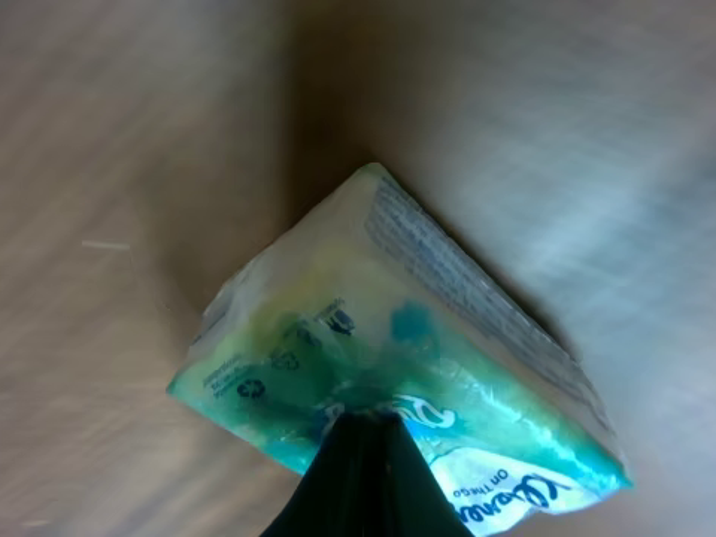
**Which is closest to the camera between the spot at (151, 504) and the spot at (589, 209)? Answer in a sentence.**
Between the spot at (151, 504) and the spot at (589, 209), the one closer to the camera is the spot at (589, 209).

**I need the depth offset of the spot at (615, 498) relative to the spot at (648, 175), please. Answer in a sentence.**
Along the viewing axis, the spot at (615, 498) lies beyond the spot at (648, 175) by 0.049 meters.

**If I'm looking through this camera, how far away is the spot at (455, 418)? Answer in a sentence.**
The spot at (455, 418) appears at a camera distance of 0.083 meters.

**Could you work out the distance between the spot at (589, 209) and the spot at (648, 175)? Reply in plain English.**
Straight-line distance, the spot at (589, 209) to the spot at (648, 175): 0.011 meters.

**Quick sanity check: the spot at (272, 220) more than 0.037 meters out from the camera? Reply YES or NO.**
YES.

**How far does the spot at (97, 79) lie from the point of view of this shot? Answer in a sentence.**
The range from the camera to the spot at (97, 79) is 0.079 meters.

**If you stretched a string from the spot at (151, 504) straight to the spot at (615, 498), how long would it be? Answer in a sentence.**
A straight line from the spot at (151, 504) to the spot at (615, 498) would be 0.132 meters long.

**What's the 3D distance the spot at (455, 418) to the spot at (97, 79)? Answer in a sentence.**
The direct distance between the spot at (455, 418) and the spot at (97, 79) works out to 0.082 meters.

